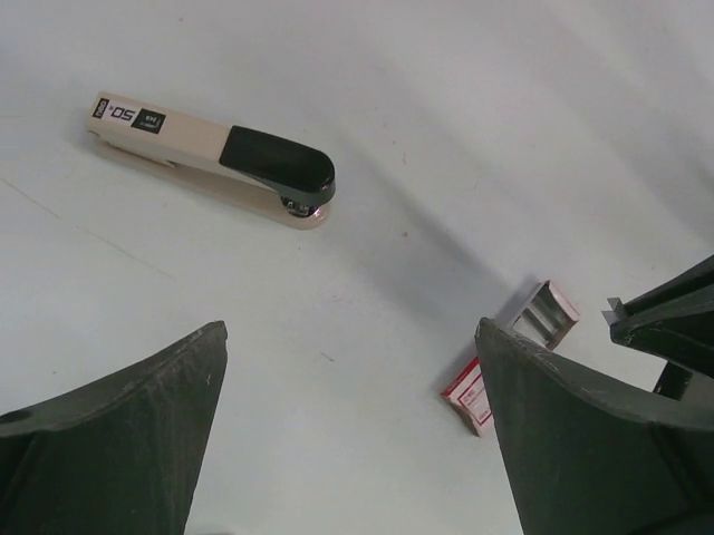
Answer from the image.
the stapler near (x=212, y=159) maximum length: 0.14 metres.
